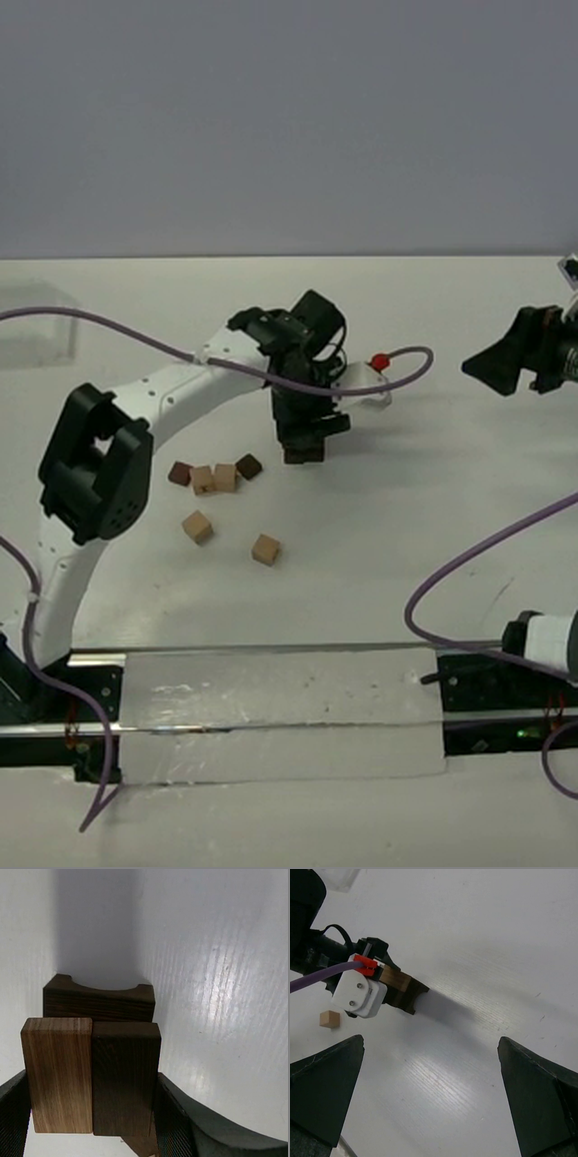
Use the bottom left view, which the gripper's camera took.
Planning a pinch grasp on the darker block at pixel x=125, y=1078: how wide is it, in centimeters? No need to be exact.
roughly 3 centimeters
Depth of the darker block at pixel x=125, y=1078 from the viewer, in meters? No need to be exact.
Its depth is about 0.14 meters.
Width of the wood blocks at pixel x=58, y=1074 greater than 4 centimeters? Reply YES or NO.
NO.
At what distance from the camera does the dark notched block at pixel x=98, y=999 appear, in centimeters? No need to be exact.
15 centimeters, roughly.
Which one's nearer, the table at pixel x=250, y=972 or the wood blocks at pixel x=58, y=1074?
The wood blocks is closest.
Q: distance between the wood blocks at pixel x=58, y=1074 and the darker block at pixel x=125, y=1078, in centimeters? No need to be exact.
Roughly 3 centimeters in a straight line.
